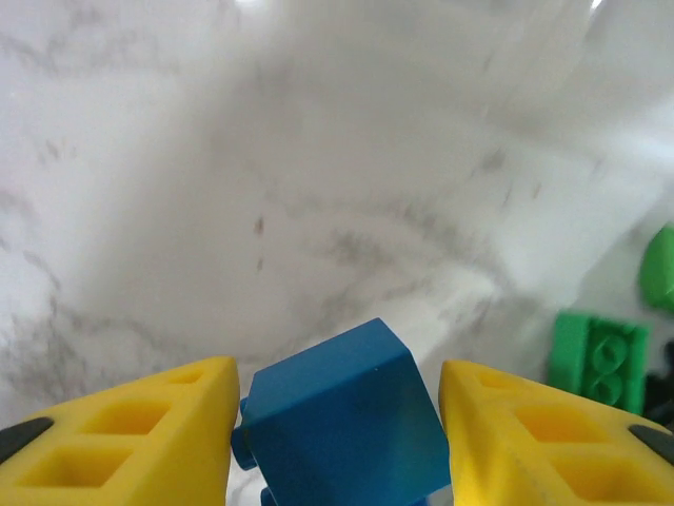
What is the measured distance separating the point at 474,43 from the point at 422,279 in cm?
12.1

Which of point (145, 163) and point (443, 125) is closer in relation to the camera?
point (145, 163)

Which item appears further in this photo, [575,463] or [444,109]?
[444,109]

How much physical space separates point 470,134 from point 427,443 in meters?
0.16

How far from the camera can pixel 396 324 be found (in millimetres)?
188

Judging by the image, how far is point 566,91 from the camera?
208 millimetres

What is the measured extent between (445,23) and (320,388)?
193mm

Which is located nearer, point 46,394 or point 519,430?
point 519,430

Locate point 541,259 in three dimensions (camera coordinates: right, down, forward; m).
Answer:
(0.101, 0.004, 0.200)

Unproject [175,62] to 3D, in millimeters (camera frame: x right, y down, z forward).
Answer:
(-72, -85, 185)

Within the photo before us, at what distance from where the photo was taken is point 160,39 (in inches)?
7.27

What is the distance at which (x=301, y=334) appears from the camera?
0.18 metres

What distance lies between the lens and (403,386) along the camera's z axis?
86 millimetres

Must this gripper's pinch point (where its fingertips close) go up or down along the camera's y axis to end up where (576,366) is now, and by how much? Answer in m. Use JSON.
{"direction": "down", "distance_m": 0.019}

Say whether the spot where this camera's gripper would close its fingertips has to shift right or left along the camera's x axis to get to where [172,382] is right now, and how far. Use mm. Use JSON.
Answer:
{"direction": "left", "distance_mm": 32}

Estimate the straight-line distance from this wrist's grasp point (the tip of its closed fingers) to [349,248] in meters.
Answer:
0.10

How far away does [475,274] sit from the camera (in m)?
0.20

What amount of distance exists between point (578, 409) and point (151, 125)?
0.607ft

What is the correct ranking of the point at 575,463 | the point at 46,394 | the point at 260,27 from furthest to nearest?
the point at 260,27 → the point at 46,394 → the point at 575,463

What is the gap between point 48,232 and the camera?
6.75 inches

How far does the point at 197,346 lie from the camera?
17.6 cm

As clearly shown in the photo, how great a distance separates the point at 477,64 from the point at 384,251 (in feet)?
0.35

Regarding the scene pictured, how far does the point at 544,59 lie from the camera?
20.8 centimetres

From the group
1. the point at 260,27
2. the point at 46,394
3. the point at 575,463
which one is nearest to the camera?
the point at 575,463

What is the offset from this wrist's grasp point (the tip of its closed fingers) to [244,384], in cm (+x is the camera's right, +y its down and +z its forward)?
(-4.0, 2.7, 8.2)

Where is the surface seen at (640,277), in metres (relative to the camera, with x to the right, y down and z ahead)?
(0.153, 0.013, 0.205)

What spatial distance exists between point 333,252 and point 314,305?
2.5 cm
